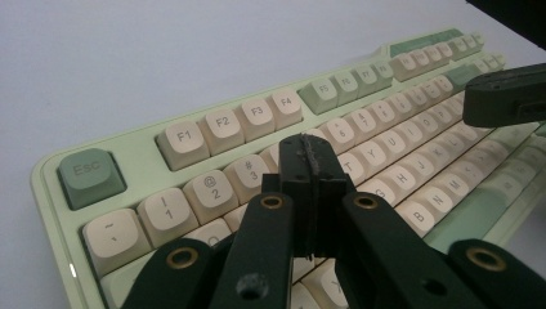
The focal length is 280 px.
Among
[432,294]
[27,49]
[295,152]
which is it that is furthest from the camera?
[27,49]

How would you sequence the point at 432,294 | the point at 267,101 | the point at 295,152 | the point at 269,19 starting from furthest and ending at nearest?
the point at 269,19, the point at 267,101, the point at 295,152, the point at 432,294

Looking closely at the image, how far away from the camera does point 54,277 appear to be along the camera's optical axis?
4.44 inches

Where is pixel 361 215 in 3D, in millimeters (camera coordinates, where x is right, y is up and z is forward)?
(21, -15, 66)

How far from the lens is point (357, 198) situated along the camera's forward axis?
7.3 centimetres

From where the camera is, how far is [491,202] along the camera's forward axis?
0.154m

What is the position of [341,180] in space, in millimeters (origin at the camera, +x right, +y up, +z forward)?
(19, -7, 76)

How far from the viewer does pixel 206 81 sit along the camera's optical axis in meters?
0.200

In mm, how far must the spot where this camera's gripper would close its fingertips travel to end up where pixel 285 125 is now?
42

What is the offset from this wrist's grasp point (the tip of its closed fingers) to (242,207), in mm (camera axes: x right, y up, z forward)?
(-22, -20, 3)

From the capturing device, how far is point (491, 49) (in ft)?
1.167

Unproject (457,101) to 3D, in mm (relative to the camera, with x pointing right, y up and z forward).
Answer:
(135, 39, 202)

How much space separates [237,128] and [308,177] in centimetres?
6.1

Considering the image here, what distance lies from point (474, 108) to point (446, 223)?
0.060 m

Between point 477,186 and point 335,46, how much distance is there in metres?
0.172

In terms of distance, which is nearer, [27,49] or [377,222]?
[377,222]

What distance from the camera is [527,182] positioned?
0.172 m

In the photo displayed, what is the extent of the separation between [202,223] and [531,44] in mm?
523

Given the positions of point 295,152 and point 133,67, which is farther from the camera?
point 133,67

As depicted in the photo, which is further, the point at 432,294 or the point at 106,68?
the point at 106,68

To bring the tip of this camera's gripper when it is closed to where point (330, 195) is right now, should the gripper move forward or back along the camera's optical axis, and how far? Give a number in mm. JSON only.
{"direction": "back", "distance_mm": 35}

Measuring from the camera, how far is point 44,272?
113 millimetres

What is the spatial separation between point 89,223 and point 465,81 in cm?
25.7

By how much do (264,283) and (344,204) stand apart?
3.1cm

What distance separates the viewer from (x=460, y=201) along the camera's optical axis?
156mm

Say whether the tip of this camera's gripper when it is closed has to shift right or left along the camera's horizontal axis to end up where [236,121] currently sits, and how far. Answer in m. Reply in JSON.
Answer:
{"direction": "left", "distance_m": 0.027}

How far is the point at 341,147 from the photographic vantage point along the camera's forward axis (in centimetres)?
14.7
